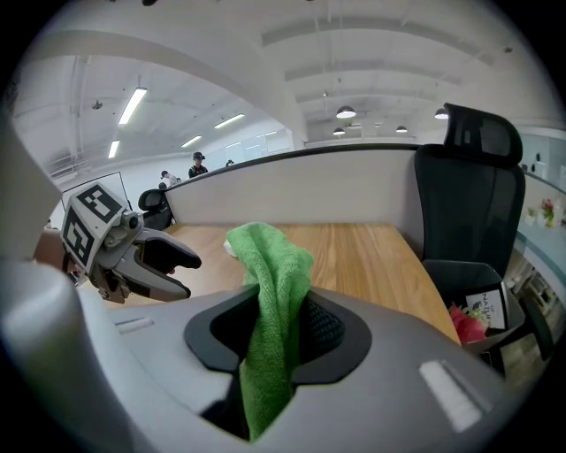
1. Given 30cm, is pixel [225, 228] nearer the camera than that?
No.
2. Say the depth of pixel [359, 268]. Tell me briefly.
Estimated at 24.5cm.
3. depth check: pixel [171, 287] vs pixel [351, 192], which is farther
Tell me briefly.
Pixel [351, 192] is further away.
4. Check if pixel [316, 103] is closer to camera than pixel [348, 206].
No.
5. If you stretched a string from pixel [171, 287] straight to pixel [225, 228], how long would it be? Tell me briefly.
The distance is about 45.6cm.
6. In the actual world, pixel [348, 206] is how far from pixel [316, 103]? Tell me briefly.
583.4cm or so.
7. Depth estimate for pixel [361, 218], please. Tell me briefly.
41.9cm from the camera.
